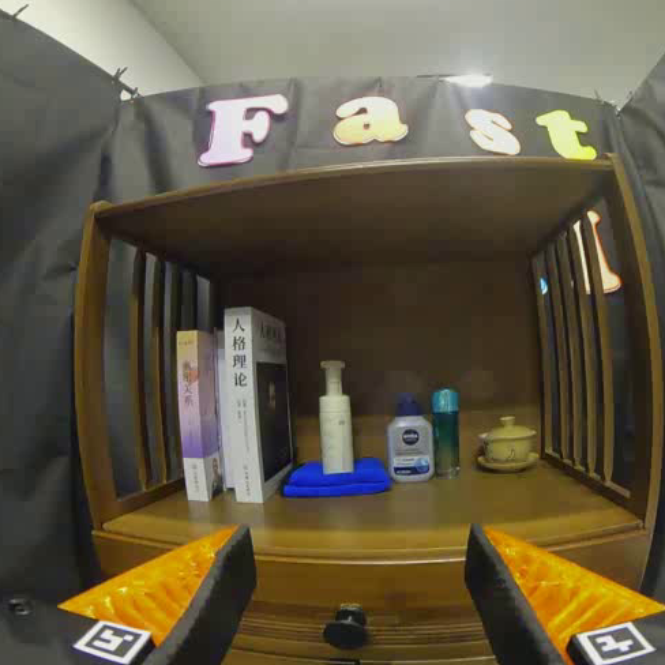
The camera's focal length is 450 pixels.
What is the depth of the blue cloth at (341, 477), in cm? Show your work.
Real size: about 12.7 cm
Edge pixels: (287, 481), (388, 474)
Size in the image = sqrt((388 - 287)^2 + (481 - 474)^2) = 101 px
Depth = focal length * real size / size in the image = 450 * 12.7 / 101 = 56.6 cm
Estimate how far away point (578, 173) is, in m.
0.396
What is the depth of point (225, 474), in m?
0.540
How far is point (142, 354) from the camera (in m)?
0.490
